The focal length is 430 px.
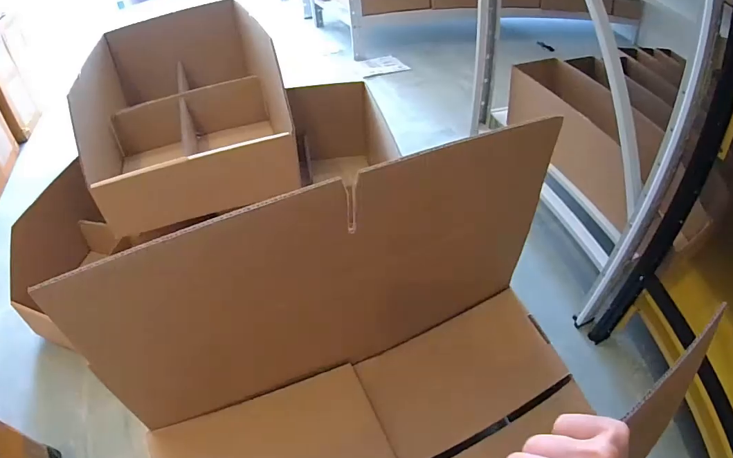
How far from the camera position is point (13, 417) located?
1.868 feet

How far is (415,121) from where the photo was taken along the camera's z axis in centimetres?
129.2

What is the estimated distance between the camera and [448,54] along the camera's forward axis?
5.656 ft

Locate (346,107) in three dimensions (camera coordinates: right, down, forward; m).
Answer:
(-0.038, -0.295, 1.013)

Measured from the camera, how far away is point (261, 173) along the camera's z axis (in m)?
0.595

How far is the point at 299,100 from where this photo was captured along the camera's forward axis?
106.7cm

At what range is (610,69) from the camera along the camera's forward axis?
0.570 metres

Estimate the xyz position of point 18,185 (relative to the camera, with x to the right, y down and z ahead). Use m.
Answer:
(-1.189, -0.183, 1.111)

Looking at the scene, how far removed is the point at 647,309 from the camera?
0.689 metres

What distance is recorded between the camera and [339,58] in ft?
5.780

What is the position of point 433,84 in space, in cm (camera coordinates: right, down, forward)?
(27.1, -52.7, 150.8)

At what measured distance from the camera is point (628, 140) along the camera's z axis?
594 mm
